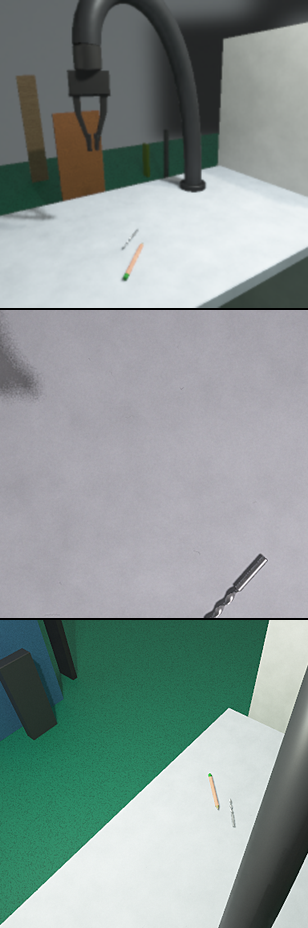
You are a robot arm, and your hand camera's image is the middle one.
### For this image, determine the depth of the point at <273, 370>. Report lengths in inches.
around 12.9 in

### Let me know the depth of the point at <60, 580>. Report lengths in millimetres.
around 350 mm

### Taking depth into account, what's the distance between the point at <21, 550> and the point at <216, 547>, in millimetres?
around 175 mm

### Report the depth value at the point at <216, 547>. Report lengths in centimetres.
around 34.3 cm

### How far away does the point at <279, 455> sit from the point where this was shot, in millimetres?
around 334 mm

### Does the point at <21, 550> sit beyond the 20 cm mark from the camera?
yes

